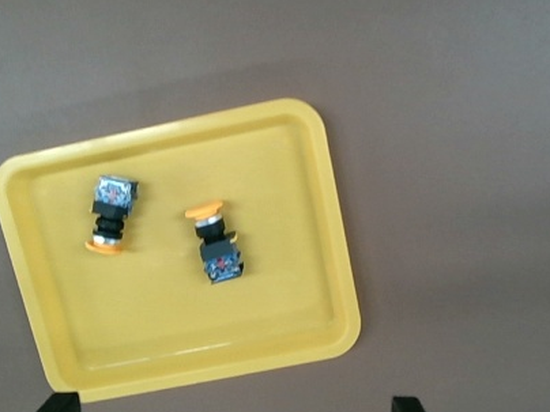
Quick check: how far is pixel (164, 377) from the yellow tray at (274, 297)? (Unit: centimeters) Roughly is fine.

about 14 centimeters

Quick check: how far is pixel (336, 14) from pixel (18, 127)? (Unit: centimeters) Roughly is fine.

about 34 centimeters

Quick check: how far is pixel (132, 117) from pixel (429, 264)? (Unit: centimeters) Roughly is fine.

about 34 centimeters

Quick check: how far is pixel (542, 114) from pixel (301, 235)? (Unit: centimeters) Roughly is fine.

about 27 centimeters

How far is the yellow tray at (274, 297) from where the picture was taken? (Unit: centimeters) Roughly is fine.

about 56 centimeters

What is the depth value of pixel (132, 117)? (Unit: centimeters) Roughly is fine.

about 53 centimeters

